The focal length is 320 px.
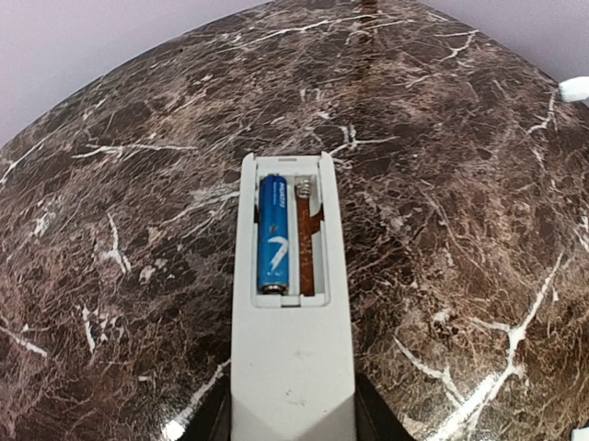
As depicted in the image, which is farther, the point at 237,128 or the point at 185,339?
the point at 237,128

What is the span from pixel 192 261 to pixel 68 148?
0.252m

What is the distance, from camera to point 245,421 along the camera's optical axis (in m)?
0.074

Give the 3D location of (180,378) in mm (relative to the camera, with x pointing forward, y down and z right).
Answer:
(191, 108, -73)

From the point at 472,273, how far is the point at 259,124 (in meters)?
0.237

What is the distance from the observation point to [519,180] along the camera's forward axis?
0.822 ft

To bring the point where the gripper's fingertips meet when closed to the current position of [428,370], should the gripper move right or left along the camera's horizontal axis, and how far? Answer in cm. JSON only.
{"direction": "right", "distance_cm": 9.3}

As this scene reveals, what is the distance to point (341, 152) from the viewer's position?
0.916 feet

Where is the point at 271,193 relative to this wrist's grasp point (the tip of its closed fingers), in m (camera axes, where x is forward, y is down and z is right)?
(0.022, -0.064, -0.008)

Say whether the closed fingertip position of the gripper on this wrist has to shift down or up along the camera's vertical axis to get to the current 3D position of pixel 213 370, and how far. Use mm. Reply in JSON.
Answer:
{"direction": "down", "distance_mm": 47}

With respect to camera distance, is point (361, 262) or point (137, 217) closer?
point (361, 262)

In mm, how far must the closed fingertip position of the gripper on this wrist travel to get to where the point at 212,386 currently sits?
123

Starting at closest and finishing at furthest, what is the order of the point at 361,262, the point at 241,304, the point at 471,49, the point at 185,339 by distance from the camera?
the point at 241,304, the point at 185,339, the point at 361,262, the point at 471,49

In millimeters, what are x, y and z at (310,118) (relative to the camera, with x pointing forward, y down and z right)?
(306, -104, 24)

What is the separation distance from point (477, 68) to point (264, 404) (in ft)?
1.523

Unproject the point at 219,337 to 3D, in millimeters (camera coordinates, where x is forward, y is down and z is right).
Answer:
(205, 80, -47)

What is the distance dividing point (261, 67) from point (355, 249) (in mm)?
264

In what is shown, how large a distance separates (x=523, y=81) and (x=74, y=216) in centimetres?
59.4

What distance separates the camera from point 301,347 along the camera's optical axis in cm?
8.4

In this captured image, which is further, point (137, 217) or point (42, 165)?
point (42, 165)

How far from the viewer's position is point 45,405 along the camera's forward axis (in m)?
0.176

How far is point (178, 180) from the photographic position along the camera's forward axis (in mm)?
278

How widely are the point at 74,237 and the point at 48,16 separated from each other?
0.358m

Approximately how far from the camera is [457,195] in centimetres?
24.8

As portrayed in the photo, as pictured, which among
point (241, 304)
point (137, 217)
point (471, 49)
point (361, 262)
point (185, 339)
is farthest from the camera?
point (471, 49)

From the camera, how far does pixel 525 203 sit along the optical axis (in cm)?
23.8

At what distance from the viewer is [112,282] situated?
0.756 feet
